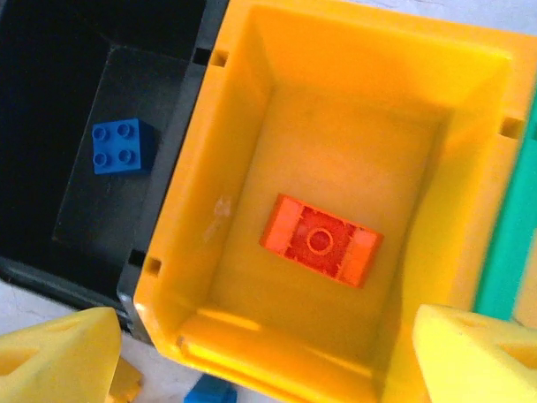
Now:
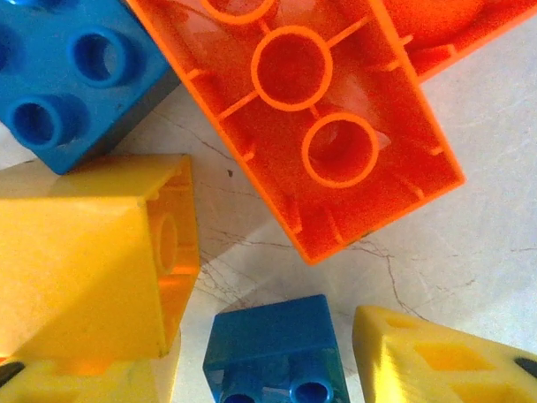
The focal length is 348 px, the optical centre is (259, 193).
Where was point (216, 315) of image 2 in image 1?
out of view
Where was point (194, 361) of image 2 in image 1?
out of view
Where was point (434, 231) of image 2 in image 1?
out of view
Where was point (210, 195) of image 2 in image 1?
out of view
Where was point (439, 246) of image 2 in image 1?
out of view
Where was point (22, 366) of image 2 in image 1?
on the gripper
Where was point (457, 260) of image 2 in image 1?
out of view
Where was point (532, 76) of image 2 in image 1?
out of view
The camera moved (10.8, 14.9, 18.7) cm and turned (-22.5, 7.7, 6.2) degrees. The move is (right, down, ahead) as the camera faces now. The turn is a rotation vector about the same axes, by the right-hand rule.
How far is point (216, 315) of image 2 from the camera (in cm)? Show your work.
Same point in image 1: out of view, so can't triangulate
Depth by eye: about 9.6 cm
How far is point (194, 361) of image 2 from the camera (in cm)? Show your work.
Same point in image 1: out of view, so can't triangulate
Depth by eye: about 10.2 cm
